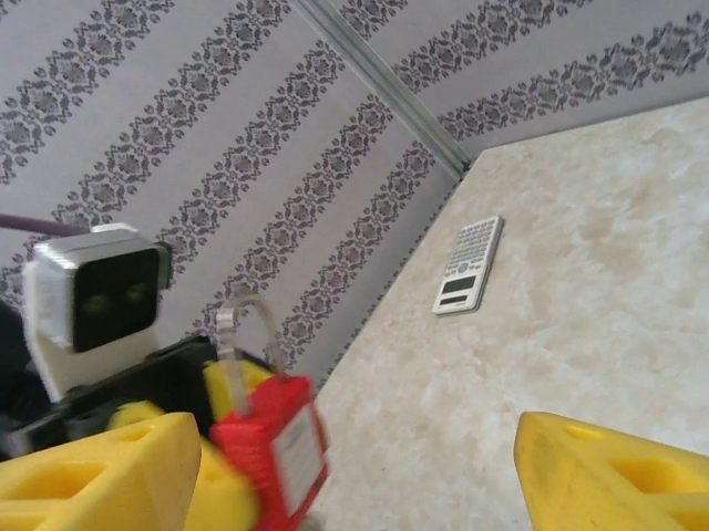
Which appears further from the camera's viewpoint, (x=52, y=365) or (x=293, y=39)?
(x=293, y=39)

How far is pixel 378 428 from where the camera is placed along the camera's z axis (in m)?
0.59

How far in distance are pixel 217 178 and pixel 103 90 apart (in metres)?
0.21

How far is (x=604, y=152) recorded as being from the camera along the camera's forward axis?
23.34 inches

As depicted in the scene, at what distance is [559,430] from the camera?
0.08 m

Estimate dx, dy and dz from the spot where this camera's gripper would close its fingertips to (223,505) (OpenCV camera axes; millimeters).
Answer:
(-44, 42, 48)

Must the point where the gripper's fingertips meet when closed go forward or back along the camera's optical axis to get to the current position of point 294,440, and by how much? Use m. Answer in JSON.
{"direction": "forward", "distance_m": 0.064}

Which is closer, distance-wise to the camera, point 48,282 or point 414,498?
point 48,282

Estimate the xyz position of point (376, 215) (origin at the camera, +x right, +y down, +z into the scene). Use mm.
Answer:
(43, -111, 883)

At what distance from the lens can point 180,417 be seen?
8.6 cm

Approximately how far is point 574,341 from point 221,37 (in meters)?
0.71

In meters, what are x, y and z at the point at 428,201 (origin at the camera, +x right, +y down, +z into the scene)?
(0.157, -0.146, 0.932)

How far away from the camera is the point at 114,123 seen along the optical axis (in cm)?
67.6

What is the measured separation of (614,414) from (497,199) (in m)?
0.42

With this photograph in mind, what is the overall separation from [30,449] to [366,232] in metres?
0.74

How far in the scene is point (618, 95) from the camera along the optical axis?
589 mm

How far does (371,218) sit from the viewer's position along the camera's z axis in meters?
0.88

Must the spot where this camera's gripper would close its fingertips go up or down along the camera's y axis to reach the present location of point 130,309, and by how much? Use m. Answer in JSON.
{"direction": "up", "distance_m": 0.019}

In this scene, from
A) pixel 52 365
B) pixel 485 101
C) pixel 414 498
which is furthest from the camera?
pixel 485 101

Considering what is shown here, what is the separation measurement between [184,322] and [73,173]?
0.945ft

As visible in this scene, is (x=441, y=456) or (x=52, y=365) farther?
(x=441, y=456)

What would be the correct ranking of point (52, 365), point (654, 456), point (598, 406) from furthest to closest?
point (598, 406) → point (52, 365) → point (654, 456)

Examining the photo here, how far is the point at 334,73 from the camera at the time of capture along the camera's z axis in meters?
0.82

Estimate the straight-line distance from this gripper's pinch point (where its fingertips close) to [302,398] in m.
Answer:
0.08

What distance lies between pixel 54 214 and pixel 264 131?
357 mm

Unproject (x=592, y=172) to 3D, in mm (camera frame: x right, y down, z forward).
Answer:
(321, -133, 585)

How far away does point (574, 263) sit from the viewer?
51.1 centimetres
